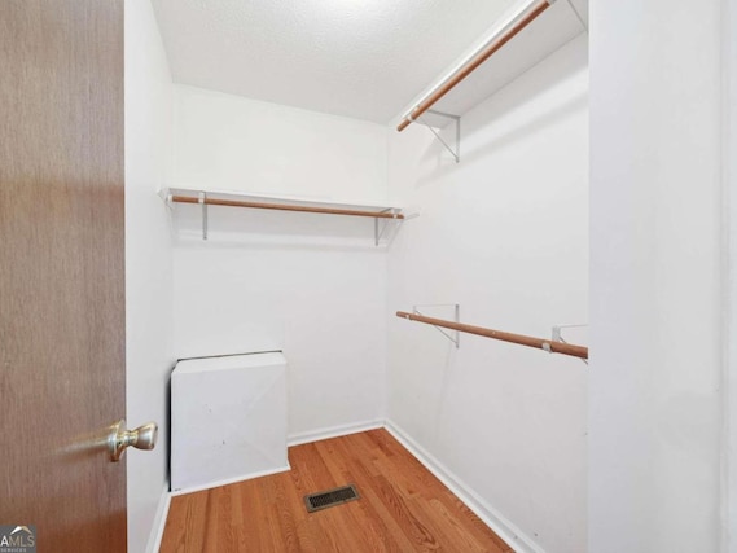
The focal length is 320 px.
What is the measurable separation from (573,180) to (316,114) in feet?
6.19

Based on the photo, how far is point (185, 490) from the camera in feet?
6.05

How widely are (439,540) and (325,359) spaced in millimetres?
1323

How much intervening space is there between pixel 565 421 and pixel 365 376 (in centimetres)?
156

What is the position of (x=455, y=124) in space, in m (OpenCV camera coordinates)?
(0.51, -0.90, 1.90)

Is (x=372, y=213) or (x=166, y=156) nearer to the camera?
(x=166, y=156)

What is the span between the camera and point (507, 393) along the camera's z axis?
5.13 ft

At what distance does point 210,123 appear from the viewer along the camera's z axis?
2.16 m

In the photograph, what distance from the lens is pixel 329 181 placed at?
2.50m

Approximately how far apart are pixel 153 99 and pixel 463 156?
1608 millimetres

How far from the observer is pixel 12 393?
329mm

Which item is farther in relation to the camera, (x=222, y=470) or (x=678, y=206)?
(x=222, y=470)

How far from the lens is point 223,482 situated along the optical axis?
1.93 m

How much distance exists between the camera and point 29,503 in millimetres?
348

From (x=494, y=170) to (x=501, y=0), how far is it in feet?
2.34

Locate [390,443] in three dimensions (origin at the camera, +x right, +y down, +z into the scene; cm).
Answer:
(16, 124, 237)

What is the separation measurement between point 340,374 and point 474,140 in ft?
6.19

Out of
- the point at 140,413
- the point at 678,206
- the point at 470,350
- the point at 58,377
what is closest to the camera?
the point at 58,377

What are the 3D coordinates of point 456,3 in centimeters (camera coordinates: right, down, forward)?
(39, -122, 144)

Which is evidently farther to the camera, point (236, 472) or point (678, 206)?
point (236, 472)

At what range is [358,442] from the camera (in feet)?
7.83

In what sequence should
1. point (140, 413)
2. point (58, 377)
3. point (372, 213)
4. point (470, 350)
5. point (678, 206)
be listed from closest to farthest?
point (58, 377), point (678, 206), point (140, 413), point (470, 350), point (372, 213)

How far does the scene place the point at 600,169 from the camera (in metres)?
0.63
